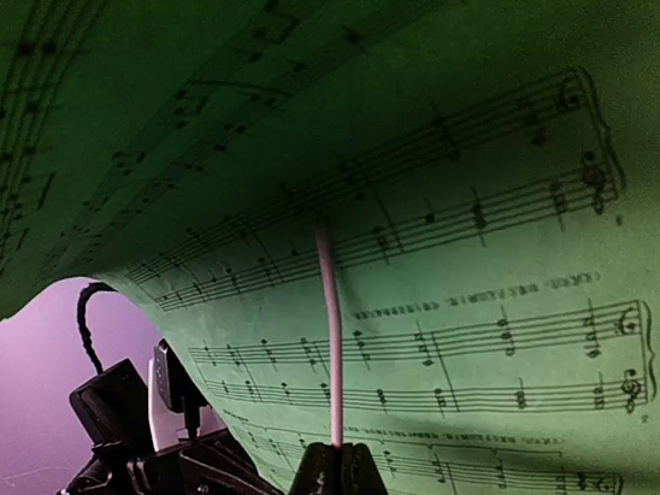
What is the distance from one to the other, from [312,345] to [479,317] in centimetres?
4.9

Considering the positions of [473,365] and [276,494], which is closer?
[473,365]

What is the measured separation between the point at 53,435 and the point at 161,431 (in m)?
0.48

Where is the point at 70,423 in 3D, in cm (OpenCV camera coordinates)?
(-41.8, 28.4, 52.6)

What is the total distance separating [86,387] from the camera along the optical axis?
26.8 cm

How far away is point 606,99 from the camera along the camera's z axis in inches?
2.01

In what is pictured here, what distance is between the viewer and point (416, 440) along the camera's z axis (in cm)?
10.0

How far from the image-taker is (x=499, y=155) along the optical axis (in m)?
0.06

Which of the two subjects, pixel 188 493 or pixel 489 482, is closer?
pixel 489 482

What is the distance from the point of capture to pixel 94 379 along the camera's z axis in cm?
27.3

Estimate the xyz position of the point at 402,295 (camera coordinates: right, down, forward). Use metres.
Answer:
(0.015, 0.010, 0.086)

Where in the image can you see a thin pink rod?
(333, 329)

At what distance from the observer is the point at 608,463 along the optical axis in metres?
0.07

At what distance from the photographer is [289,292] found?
0.11 m

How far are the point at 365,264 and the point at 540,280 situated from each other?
0.121ft

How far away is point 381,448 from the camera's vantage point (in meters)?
0.11

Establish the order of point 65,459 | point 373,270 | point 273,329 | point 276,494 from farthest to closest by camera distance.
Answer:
point 65,459 > point 276,494 > point 273,329 > point 373,270
